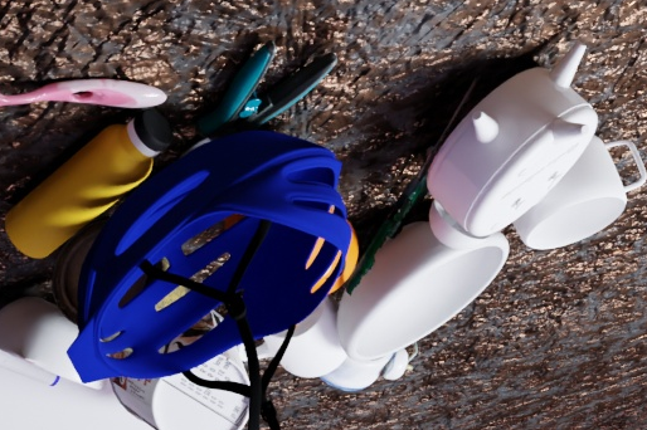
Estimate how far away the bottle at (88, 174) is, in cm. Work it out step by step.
Edges: (14, 246), (165, 119)
Actual size parallel to the image plane: about 13.8 cm
Size in pixels = sqrt((165 - 14)^2 + (246 - 119)^2) = 197 px
Focal length: about 1160 px
Distance from the camera = focal length * actual size / size in pixels = 1160 * 13.8 / 197 = 81.3 cm
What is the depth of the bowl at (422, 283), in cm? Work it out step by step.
Edges: (348, 356), (499, 233)
Actual size parallel to the image plane: about 18.0 cm
Size in pixels = sqrt((499 - 348)^2 + (356 - 233)^2) = 195 px
Distance from the camera = focal length * actual size / size in pixels = 1160 * 18.0 / 195 = 107.1 cm
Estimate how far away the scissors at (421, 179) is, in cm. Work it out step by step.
Edges: (477, 82), (344, 290)
Actual size parallel to the image plane: about 19.9 cm
Size in pixels = sqrt((477 - 344)^2 + (290 - 82)^2) = 247 px
Distance from the camera = focal length * actual size / size in pixels = 1160 * 19.9 / 247 = 93.5 cm
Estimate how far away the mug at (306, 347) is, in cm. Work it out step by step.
Edges: (259, 360), (335, 310)
Actual size parallel to the image plane: about 8.7 cm
Size in pixels = sqrt((335 - 259)^2 + (360 - 310)^2) = 91 px
Distance from the camera = focal length * actual size / size in pixels = 1160 * 8.7 / 91 = 110.9 cm
